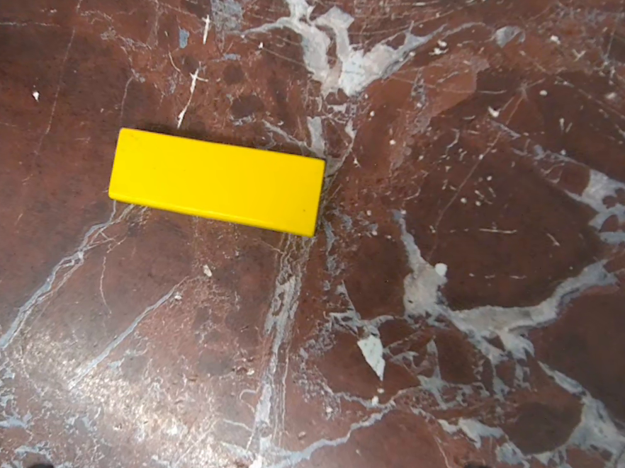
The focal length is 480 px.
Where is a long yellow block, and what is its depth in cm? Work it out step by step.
Location: (253, 187)
Opposite edges: (115, 161), (319, 199)
Span in the image = sqrt((319 - 115)**2 + (199 - 161)**2) = 208 px
Actual span ~ 9.0 cm
Depth = focal length * actual span / span in the image = 480 * 9.0 / 208 = 20.8 cm
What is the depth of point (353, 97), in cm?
21.3
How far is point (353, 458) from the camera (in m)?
0.199
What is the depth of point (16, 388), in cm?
22.4
